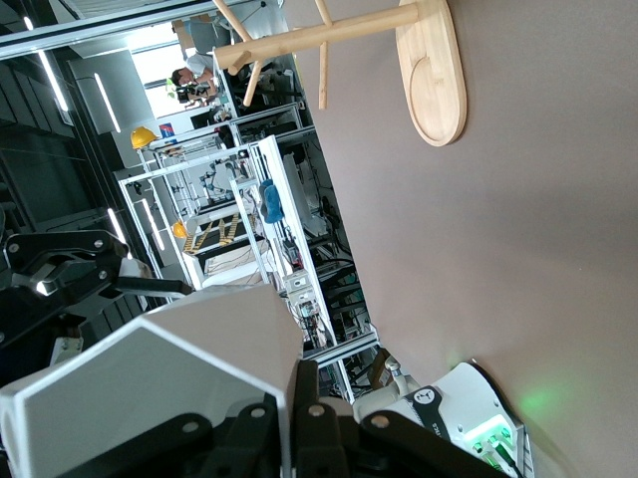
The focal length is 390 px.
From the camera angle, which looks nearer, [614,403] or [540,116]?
[540,116]

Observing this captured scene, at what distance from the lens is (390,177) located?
83.2 centimetres

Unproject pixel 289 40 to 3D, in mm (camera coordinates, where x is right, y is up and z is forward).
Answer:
(-41, 254, 486)

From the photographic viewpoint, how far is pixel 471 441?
66.7 cm

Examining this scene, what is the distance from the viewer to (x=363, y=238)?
117.3cm

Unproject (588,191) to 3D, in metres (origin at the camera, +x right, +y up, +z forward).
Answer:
(0.268, 0.049, 0.384)

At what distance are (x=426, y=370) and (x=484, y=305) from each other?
0.452 m

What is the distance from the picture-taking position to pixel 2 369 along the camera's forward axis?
213mm

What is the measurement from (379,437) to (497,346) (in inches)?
24.22

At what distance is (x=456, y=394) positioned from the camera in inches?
27.82

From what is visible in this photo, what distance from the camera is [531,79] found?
403mm

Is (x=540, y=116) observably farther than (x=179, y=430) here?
Yes

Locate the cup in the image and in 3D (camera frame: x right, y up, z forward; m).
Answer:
(151, 389), at (-0.068, -0.059, 0.152)

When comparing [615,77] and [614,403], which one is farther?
[614,403]

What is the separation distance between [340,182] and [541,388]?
0.796m

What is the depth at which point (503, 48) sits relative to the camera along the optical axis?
42.6cm

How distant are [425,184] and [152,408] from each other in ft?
2.046

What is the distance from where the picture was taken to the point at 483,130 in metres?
0.502
